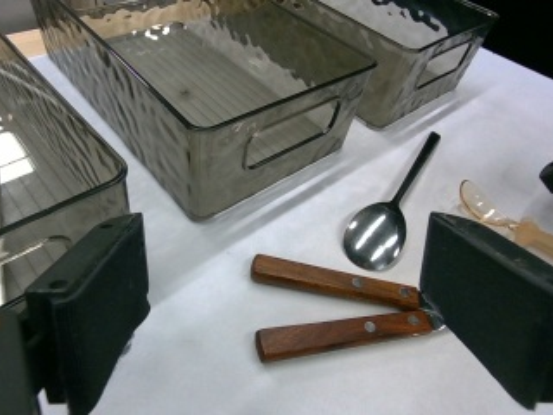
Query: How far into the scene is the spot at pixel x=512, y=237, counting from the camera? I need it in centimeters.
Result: About 27.8cm
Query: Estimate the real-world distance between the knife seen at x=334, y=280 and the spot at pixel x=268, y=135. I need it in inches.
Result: About 5.5in
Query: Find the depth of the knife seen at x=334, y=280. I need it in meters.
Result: About 0.219m
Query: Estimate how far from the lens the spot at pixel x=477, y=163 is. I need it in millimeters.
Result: About 337mm
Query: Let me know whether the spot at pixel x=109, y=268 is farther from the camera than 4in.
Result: No
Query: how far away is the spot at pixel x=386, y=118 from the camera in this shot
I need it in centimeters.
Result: About 33.6cm
